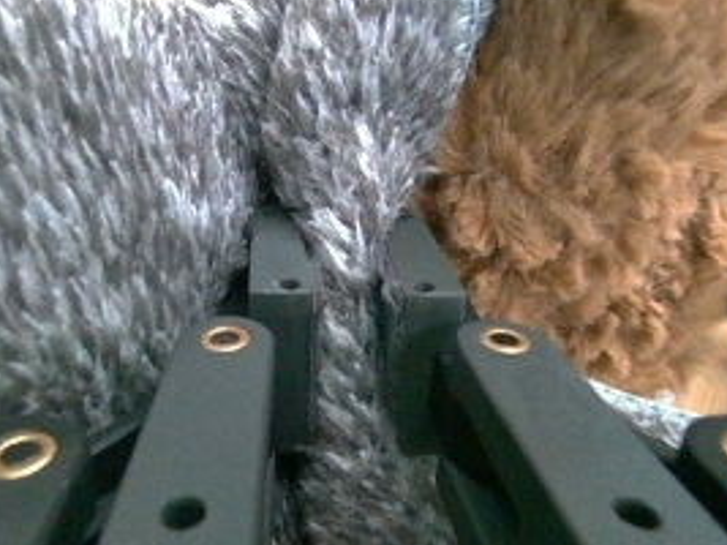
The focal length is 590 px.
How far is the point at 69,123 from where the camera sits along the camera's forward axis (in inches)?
3.08

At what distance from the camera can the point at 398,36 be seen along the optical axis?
0.10m

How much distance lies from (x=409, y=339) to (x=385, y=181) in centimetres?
3.0

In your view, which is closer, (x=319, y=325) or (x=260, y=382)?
(x=260, y=382)

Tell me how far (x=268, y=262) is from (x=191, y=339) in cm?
2.0

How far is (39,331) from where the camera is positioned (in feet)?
0.25

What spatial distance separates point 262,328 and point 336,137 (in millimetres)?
37

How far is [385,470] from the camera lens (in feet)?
0.30

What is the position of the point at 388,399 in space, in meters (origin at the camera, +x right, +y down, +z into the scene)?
(0.003, 0.020, 0.093)

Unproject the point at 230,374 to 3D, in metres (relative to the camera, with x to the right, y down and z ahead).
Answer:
(-0.016, 0.012, 0.071)

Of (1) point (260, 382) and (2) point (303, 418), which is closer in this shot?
(1) point (260, 382)

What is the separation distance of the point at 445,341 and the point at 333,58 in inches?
1.92

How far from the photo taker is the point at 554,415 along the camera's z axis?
69mm

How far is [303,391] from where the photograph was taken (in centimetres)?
8.9

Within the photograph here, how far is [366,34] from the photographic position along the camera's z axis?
3.80 inches

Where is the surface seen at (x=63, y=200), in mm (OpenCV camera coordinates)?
(-42, -10, 78)

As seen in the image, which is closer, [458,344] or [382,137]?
[458,344]

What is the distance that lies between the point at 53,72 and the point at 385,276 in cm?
5.7

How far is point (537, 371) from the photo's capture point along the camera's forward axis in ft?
0.25

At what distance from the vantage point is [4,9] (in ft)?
0.23

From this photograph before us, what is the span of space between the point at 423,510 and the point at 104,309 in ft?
0.18
